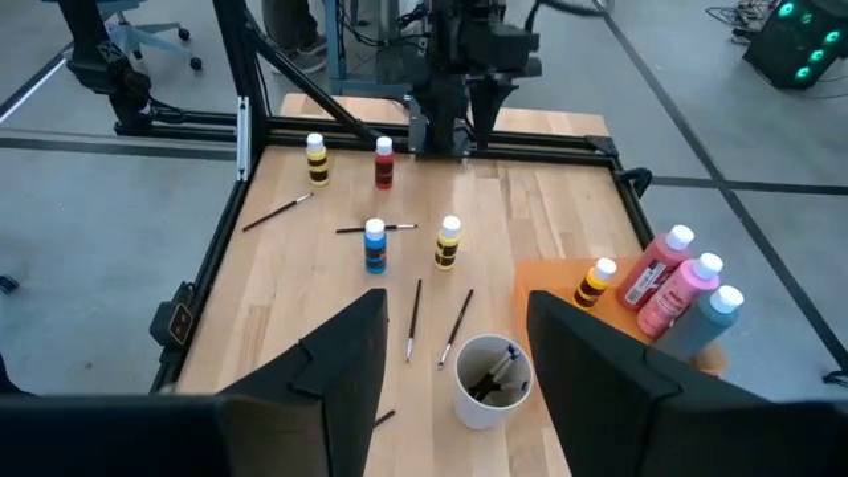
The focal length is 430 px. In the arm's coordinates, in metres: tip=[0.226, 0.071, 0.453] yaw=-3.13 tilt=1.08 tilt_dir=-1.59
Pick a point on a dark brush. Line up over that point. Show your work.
Dark brush: pixel (494, 378)
Where the gripper would land: below the picture
Offset right in the picture ~ 0.099 m
Offset up in the picture ~ 0.152 m
Picture right, in the arm's axes = (cos(yaw), sin(yaw)) = (cos(-3.13), sin(-3.13)) = (-1.000, -0.012)
Picture up, in the arm's axes = (-sin(yaw), cos(yaw)) = (0.012, -1.000)
Move = offset right * picture right + offset up * picture up = 0.099 * (-1.000, -0.012) + 0.152 * (0.012, -1.000) = (-0.097, -0.153) m
New position = tip + move = (0.226, 0.071) + (-0.097, -0.153) = (0.129, -0.082) m
Length of the move = sqrt((-0.097)**2 + (-0.153)**2) = 0.181 m
Lined up already (within 0.02 m)? 0.181 >= 0.02, so no
